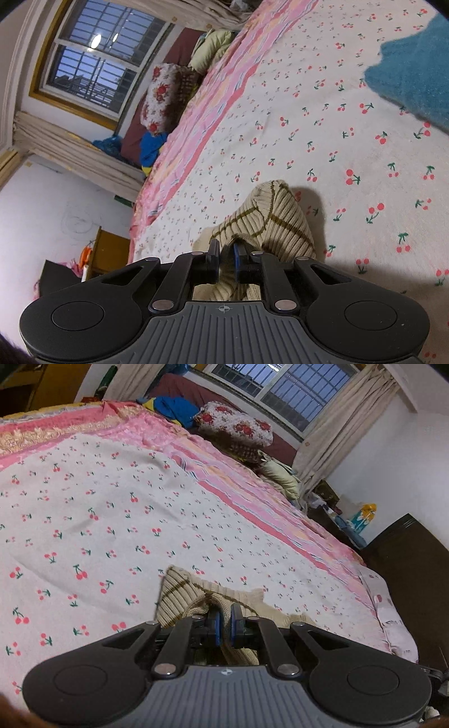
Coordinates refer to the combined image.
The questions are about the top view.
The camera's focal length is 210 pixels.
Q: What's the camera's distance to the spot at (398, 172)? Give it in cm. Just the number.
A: 12.0
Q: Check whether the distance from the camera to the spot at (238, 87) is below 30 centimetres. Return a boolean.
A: False
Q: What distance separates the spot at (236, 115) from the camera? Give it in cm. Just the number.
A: 42.3
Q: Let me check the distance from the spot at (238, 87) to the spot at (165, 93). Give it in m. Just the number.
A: 1.151
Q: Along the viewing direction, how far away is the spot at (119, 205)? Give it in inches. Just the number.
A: 93.5
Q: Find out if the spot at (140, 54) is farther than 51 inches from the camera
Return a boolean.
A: True
